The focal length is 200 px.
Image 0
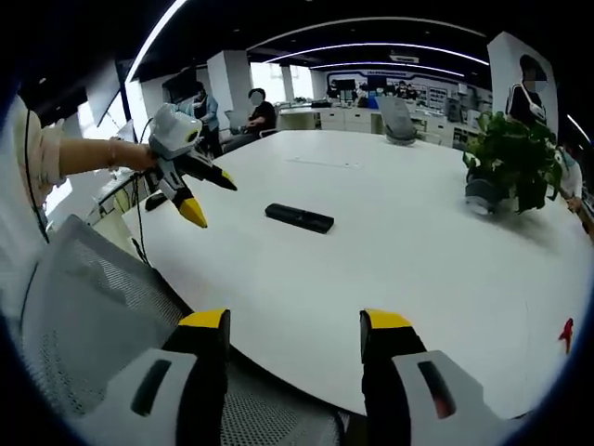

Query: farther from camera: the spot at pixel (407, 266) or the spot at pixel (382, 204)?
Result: spot at pixel (382, 204)
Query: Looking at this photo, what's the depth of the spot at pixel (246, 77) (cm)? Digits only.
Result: 335.8
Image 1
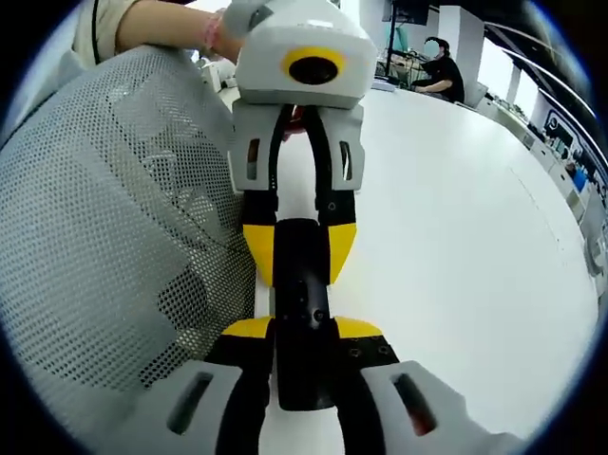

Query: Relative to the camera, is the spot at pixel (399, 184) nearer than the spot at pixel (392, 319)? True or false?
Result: False.
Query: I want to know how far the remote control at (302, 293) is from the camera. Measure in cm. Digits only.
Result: 13.9
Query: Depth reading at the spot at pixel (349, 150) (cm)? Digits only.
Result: 13.0
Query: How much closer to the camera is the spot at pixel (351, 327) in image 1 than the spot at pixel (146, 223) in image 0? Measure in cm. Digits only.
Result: 40.6
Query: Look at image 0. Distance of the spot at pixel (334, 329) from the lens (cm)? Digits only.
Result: 21.1
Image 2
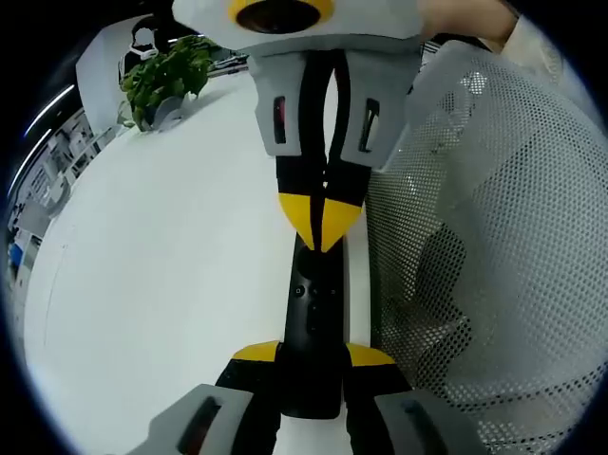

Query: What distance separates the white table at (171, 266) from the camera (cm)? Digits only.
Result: 15.6
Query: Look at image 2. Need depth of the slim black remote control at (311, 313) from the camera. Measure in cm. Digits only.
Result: 12.7
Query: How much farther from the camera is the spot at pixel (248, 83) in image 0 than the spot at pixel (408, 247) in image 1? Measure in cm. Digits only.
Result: 329.5
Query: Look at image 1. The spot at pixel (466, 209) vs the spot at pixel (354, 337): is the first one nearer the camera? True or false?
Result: False.
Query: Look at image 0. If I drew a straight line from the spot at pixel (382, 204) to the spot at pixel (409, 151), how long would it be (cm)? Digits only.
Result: 50.6
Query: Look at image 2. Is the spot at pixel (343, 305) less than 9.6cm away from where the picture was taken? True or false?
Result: False.
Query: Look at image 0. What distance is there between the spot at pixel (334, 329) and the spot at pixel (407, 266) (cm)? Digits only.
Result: 15.5
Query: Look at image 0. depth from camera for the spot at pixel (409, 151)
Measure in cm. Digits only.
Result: 71.3
